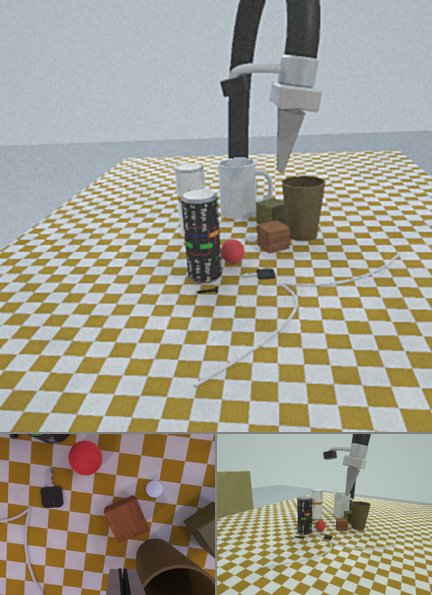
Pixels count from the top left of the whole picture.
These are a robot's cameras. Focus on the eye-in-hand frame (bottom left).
Operator: I'd like the distance from the camera to the coin near (x=154, y=488). Reply in plain English.
Robot: Estimated at 10.1 inches.
Operator: Estimate depth: the key near (x=51, y=493). Reply in plain English.
Robot: That's 10.2 inches.
Operator: How far from the key near (x=51, y=493) is the ball near (x=85, y=458)? Reply in plain English.
Robot: Estimated: 3.0 inches.
Operator: Say whether the point at (x=180, y=461) is located less than 6.3 inches from the camera that shot this. Reply YES or NO.
Robot: NO
Operator: Is the cup near (x=172, y=580) less than 24 inches out from the lens? Reply YES or NO.
Robot: YES
